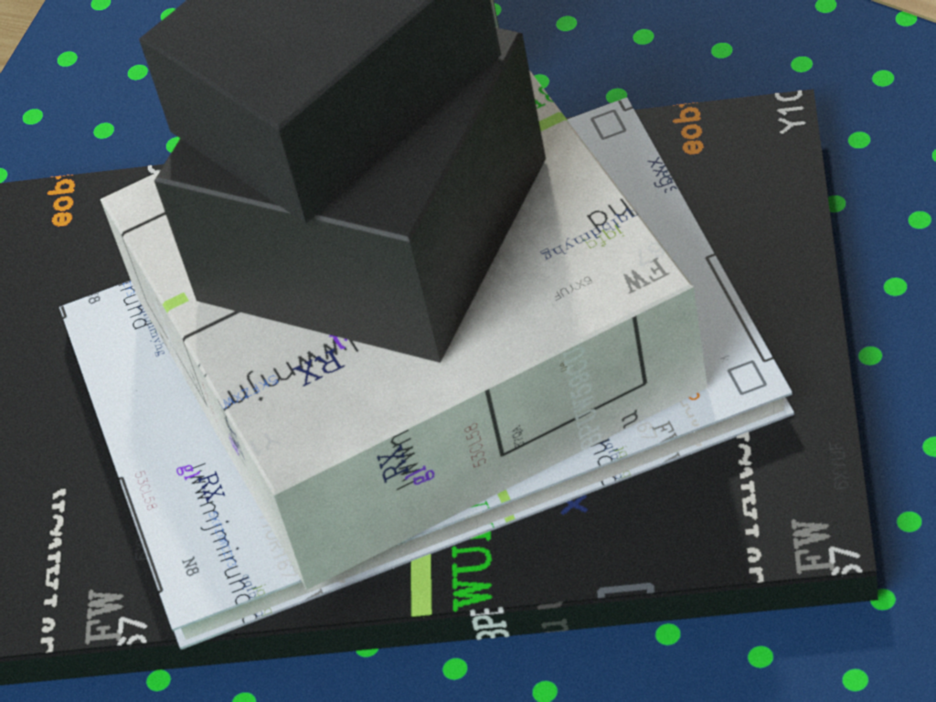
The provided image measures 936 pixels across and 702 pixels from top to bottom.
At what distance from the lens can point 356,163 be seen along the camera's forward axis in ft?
2.284

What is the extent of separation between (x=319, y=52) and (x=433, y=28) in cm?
3.0

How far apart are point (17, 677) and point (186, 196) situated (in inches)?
5.68

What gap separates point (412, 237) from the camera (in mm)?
689

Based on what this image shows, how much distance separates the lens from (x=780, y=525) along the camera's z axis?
747mm

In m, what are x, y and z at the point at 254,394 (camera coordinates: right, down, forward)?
(-0.054, 0.011, 0.729)

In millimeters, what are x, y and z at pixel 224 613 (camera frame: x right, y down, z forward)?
(-63, 68, 748)

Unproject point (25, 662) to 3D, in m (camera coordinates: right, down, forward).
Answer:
(-0.116, 0.082, 0.758)

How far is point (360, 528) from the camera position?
73.5 centimetres

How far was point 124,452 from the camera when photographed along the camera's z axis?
78.0 cm

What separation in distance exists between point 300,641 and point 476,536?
54mm

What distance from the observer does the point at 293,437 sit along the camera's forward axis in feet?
2.357

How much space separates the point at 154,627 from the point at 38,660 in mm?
32

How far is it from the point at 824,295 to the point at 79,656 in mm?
224

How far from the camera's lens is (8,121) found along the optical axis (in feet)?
2.937

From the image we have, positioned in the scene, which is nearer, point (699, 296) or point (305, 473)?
point (305, 473)

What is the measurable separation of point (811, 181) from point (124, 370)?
0.657 ft

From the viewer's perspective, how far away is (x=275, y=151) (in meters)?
0.677

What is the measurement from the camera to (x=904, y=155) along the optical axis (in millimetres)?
833

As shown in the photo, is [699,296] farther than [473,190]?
Yes
